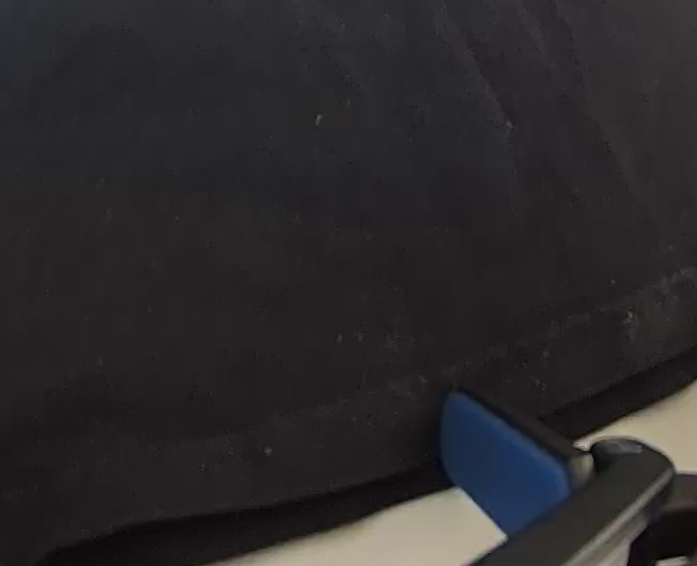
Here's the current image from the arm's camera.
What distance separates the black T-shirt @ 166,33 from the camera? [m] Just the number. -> 0.172
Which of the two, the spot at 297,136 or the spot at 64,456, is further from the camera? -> spot at 297,136
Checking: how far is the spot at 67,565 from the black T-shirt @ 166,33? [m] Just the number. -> 0.118
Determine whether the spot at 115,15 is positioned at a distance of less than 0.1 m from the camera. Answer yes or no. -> No
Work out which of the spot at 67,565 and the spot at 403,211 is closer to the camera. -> spot at 67,565
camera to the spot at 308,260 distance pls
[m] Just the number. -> 0.163
